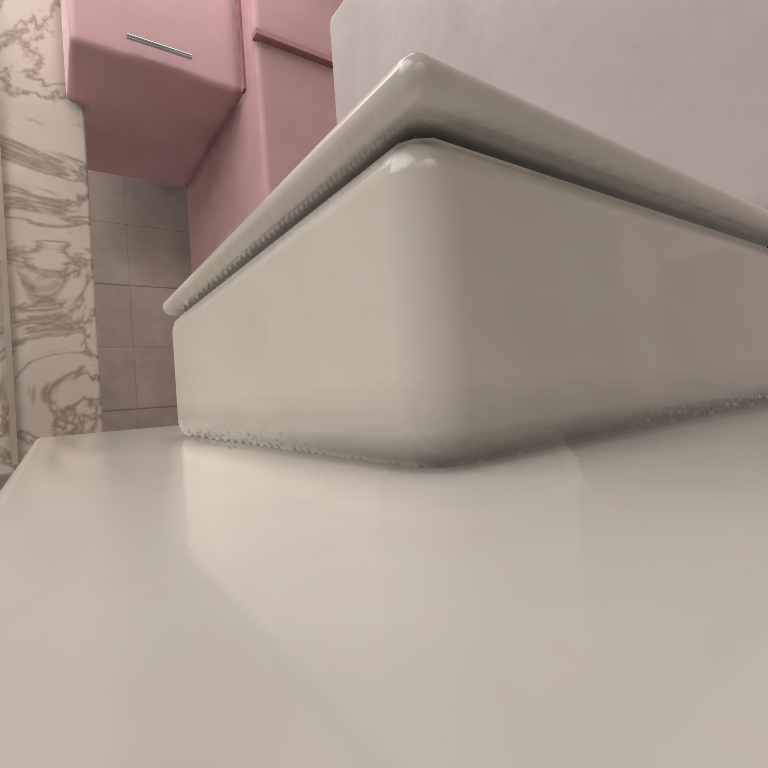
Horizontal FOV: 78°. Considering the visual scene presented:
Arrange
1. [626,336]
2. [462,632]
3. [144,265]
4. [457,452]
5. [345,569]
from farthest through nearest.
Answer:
[144,265], [626,336], [457,452], [345,569], [462,632]

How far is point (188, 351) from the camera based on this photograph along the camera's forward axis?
21.43 inches

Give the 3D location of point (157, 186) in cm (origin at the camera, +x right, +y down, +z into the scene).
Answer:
(-114.8, -100.1, 241.4)

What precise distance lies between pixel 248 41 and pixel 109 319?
4.496 ft

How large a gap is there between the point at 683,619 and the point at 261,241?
0.358 m

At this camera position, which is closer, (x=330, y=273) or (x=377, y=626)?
(x=377, y=626)

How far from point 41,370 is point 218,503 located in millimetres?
1703

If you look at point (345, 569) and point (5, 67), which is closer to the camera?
point (345, 569)

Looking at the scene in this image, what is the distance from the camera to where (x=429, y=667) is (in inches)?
2.46

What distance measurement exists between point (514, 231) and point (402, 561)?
18.9 centimetres

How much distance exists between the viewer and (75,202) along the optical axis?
1606 millimetres

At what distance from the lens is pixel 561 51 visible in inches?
26.82

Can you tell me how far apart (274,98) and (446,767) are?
1831 millimetres

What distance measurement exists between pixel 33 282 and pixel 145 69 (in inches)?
29.91

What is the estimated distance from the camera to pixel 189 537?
134 millimetres

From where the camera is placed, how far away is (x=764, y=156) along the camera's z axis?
0.497 m

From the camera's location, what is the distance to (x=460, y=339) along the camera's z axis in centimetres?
21.5

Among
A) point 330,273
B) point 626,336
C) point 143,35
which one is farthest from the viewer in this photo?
point 143,35

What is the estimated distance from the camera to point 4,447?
4.796 feet

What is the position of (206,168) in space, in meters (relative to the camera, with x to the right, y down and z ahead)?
(-0.759, -0.922, 2.036)

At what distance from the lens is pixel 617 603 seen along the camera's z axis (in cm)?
7.6

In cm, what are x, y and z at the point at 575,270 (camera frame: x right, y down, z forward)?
(10.8, -6.4, 26.8)

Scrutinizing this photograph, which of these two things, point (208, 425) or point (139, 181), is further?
point (139, 181)
